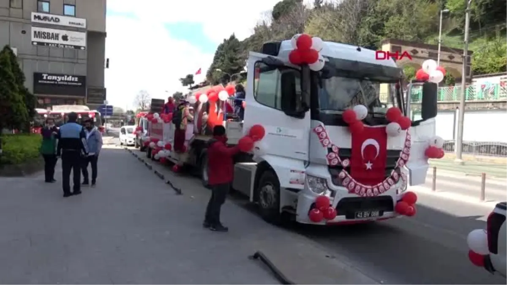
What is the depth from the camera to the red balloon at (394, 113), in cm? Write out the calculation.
Edge pixels: (385, 114), (402, 114)
Actual size parallel to the image plane ≈ 26.7 cm
Size in pixels = 402 − 385 = 17 px
Focal length ≈ 470 px
Distance from the camera = focal length × actual size ÷ size in pixels = 470 × 26.7 ÷ 17 = 738.2 cm
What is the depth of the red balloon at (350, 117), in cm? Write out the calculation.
Edge pixels: (346, 109), (352, 123)
Actual size parallel to the image plane ≈ 23.3 cm
Size in pixels = √((352 − 346)² + (123 − 109)²) = 15 px
Distance from the camera = focal length × actual size ÷ size in pixels = 470 × 23.3 ÷ 15 = 730.1 cm
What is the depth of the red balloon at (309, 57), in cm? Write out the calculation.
Edge pixels: (301, 56), (319, 56)
Actual size parallel to the image plane ≈ 26.0 cm
Size in pixels = 319 − 301 = 18 px
Distance from the camera = focal length × actual size ÷ size in pixels = 470 × 26.0 ÷ 18 = 678.9 cm
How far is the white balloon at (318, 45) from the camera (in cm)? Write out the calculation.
Edge pixels: (317, 36), (317, 51)
Actual size parallel to the image plane ≈ 22.2 cm
Size in pixels = 51 − 36 = 15 px
Distance from the camera = focal length × actual size ÷ size in pixels = 470 × 22.2 ÷ 15 = 695.6 cm
